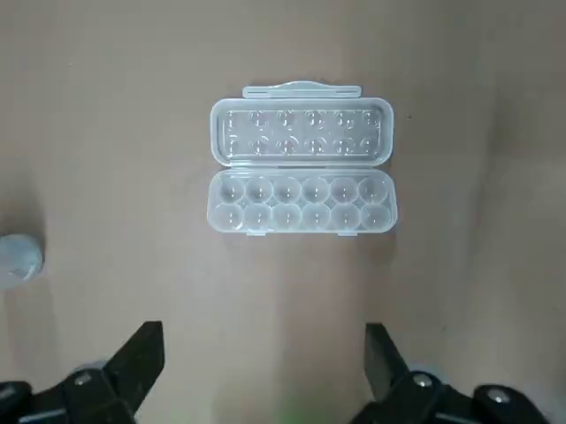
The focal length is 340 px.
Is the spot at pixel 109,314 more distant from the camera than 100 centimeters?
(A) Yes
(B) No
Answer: (B) No
